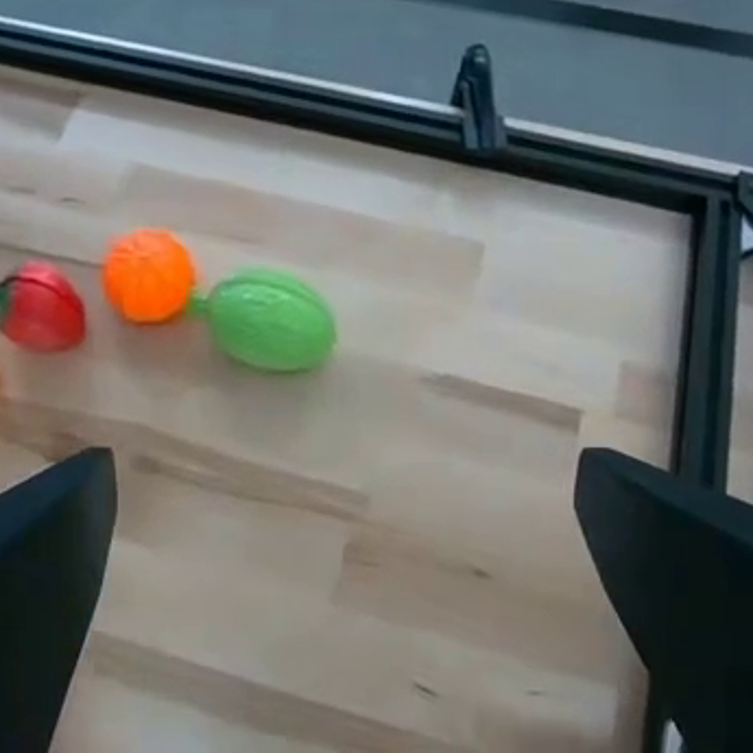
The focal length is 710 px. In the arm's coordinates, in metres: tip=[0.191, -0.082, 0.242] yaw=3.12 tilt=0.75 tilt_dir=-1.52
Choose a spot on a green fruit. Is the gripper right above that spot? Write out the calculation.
Green fruit: pixel (271, 319)
Where the gripper would land: (354, 596)
Gap right in the image ≈ -0.040 m
Gap up in the image ≈ 0.132 m
Image right, in the arm's axes = (cos(yaw), sin(yaw)) = (cos(3.12), sin(3.12)) = (-1.000, 0.022)
Image up, in the arm's axes = (-sin(yaw), cos(yaw)) = (-0.022, -1.000)
Move = gap right · image right + gap up · image up = -0.040 · (-1.000, 0.022) + 0.132 · (-0.022, -1.000) = (0.037, -0.133) m
Goal = tip + move = (0.191, -0.082) + (0.037, -0.133) = (0.228, -0.215) m
Distance to move = √(0.037² + (-0.133)²) = 0.138 m
Lined up (within 0.02 m)? 0.138 ≥ 0.02, so no
